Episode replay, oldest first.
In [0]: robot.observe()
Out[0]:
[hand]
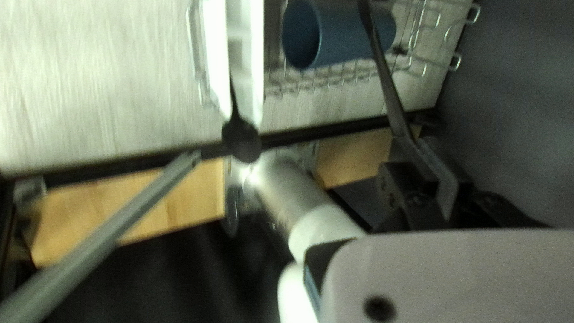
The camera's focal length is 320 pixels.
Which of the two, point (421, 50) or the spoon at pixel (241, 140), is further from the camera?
point (421, 50)
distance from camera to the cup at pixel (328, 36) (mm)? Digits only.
390
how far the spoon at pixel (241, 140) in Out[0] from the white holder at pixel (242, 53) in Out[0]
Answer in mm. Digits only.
116
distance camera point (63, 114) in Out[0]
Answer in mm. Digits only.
393
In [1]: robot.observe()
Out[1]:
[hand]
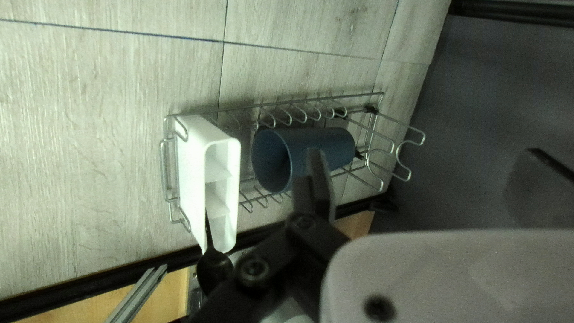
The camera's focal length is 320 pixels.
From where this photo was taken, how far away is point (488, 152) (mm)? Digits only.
634
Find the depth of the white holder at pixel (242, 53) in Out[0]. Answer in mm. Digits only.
382
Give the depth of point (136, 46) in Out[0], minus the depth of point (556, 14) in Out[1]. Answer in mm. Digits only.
-113
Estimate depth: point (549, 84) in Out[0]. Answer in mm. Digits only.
562
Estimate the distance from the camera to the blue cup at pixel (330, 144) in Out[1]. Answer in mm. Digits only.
470
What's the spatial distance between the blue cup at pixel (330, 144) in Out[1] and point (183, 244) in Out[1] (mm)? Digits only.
271
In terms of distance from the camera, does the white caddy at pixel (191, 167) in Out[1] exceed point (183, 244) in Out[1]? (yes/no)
no
